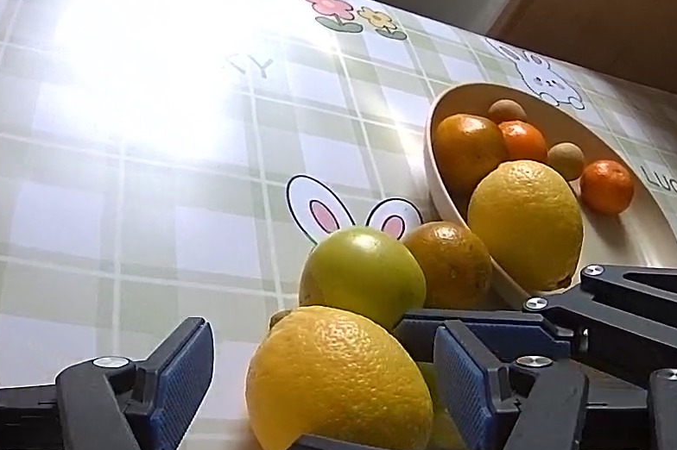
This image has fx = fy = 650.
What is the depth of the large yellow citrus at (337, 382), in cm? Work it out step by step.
Actual span ≈ 5.2 cm
Edge pixels: (246, 396), (419, 371)
Apparent span = √((419 - 246)² + (396 - 371)²) = 175 px
Depth = focal length × actual span / apparent span = 650 × 5.2 / 175 = 19.3 cm
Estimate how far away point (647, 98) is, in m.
0.611
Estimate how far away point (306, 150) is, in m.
0.315
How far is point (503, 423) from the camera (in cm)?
9.5
